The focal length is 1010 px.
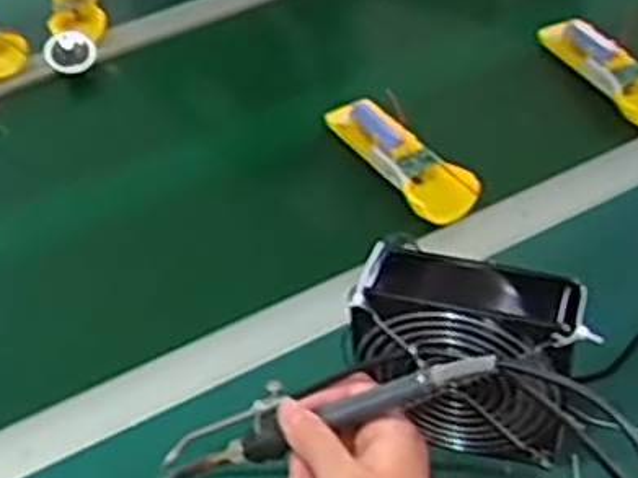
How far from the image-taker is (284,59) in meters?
1.150

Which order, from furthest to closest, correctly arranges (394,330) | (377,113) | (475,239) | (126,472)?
(377,113)
(475,239)
(126,472)
(394,330)

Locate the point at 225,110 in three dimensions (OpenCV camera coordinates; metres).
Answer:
(-0.112, -0.155, 1.210)

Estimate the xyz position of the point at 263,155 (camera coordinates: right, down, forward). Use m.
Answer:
(-0.058, -0.087, 1.054)

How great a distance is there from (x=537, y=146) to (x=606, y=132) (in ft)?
0.199

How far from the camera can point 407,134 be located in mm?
785

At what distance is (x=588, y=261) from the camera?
73.6 centimetres

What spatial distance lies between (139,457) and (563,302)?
26.9 cm

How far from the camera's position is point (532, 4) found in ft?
3.724

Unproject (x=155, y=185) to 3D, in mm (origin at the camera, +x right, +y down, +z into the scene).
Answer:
(-167, -55, 1036)

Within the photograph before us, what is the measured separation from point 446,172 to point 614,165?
0.122m

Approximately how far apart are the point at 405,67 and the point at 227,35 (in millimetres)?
208

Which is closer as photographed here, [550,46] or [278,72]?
[550,46]

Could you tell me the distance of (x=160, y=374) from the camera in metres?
0.660

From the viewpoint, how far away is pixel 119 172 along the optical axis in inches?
39.68

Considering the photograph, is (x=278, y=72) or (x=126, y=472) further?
(x=278, y=72)

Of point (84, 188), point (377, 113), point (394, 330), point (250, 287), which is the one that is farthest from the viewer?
point (250, 287)

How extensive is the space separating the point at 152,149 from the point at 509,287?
0.568 meters

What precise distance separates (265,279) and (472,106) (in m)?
0.360

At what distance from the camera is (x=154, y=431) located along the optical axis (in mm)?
623

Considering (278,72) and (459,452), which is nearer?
(459,452)

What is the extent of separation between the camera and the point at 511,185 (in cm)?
83.8

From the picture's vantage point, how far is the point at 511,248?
0.725 metres
